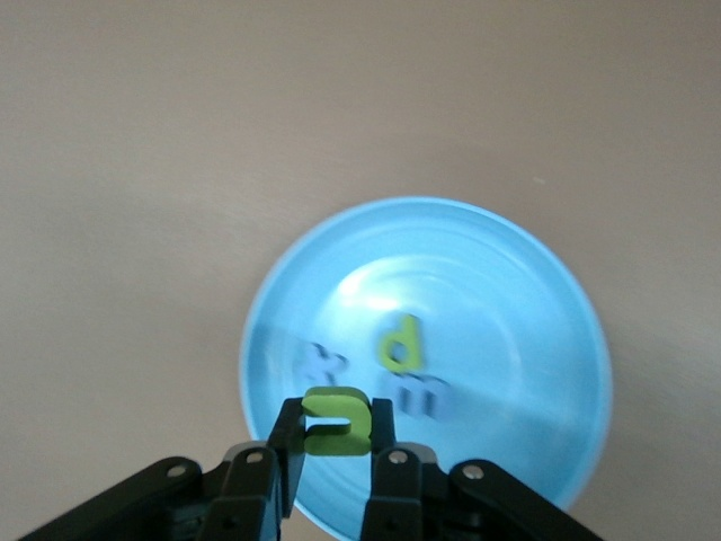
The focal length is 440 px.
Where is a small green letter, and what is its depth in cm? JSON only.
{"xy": [339, 407], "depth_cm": 14.5}
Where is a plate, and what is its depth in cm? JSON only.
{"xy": [507, 339], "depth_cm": 24.8}
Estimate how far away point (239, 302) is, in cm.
28.3
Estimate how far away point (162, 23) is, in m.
0.301
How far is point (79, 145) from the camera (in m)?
0.308
